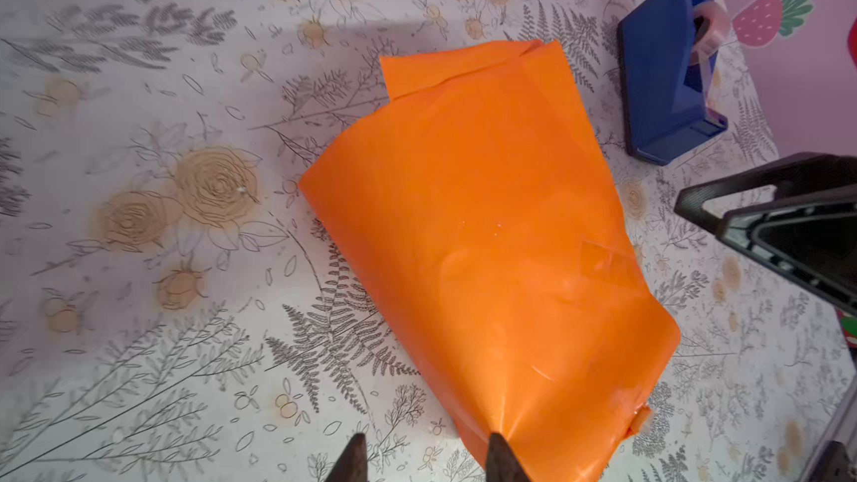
How is the blue tape dispenser positioned relative to the gripper's fingertips? Answer with x, y, z in centimeters, where the camera axes are x right, y down, z forward. -> (22.7, -24.8, 21.9)
